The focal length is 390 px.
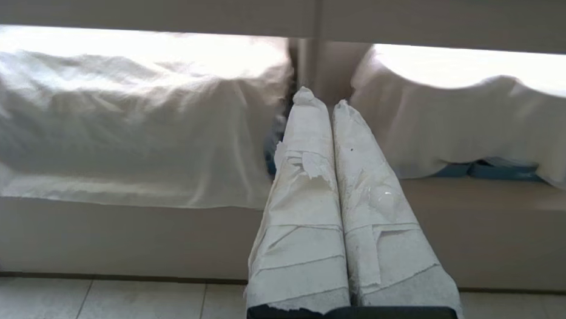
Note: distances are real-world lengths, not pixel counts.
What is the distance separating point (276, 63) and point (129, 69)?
1.070 feet

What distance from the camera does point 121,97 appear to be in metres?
0.848

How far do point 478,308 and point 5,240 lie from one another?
1.316m

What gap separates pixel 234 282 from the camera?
46.04 inches

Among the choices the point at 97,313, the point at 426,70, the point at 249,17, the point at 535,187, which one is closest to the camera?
the point at 249,17

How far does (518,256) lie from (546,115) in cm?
42.9

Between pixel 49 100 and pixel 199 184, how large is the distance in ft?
1.208

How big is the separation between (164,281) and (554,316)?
115.3 cm

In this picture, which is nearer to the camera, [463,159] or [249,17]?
[249,17]

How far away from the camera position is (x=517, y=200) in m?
0.906

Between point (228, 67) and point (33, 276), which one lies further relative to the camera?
point (33, 276)

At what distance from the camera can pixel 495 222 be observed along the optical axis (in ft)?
3.049

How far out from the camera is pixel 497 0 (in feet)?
1.776

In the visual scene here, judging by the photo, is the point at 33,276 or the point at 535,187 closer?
the point at 535,187

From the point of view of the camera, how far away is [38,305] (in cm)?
112.6

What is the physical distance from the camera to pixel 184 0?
1.835 feet

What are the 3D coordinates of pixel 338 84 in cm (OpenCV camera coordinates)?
(14.6, -19.6, 102.1)

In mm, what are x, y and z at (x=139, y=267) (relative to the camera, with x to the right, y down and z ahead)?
(-395, 295, 1112)

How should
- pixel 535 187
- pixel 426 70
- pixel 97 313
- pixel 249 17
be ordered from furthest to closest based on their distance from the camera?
1. pixel 97 313
2. pixel 535 187
3. pixel 426 70
4. pixel 249 17

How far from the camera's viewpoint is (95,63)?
2.874ft

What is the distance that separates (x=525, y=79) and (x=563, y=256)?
54.7cm

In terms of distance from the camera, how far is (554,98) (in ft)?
2.538

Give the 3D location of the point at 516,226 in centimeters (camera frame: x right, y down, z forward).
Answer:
(56.5, 16.1, 93.6)
